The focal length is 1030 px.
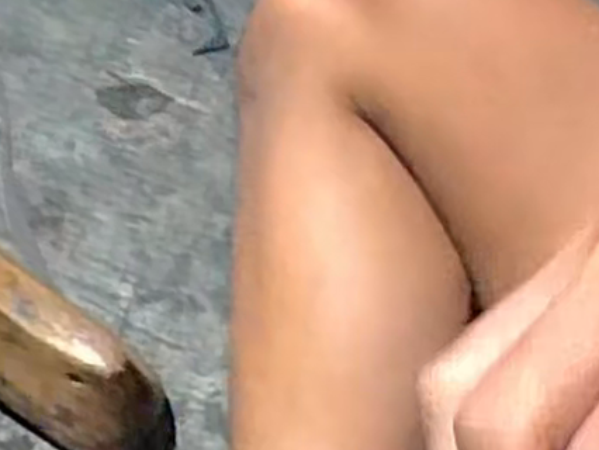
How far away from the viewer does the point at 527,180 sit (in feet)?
1.350

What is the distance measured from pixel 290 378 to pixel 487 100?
132 mm

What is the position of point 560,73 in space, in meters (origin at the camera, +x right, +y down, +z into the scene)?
(0.098, -0.058, 0.402)

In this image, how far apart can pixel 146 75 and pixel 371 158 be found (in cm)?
27.2

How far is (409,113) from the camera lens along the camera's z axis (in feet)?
1.359

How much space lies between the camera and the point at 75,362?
1.533ft

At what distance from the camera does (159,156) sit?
2.029 feet

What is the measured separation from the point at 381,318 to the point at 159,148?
0.251 metres

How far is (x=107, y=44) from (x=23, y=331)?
0.250 m

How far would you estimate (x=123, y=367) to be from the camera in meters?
0.468

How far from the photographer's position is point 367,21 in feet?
1.329

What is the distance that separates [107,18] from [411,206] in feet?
1.064

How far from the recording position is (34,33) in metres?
0.650

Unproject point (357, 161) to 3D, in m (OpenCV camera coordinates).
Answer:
(0.023, -0.026, 0.416)

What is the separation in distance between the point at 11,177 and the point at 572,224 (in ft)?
1.086

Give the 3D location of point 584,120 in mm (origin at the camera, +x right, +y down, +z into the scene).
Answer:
(107, -40, 403)

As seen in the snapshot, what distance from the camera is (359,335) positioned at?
0.414 metres

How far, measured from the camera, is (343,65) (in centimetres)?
41.0
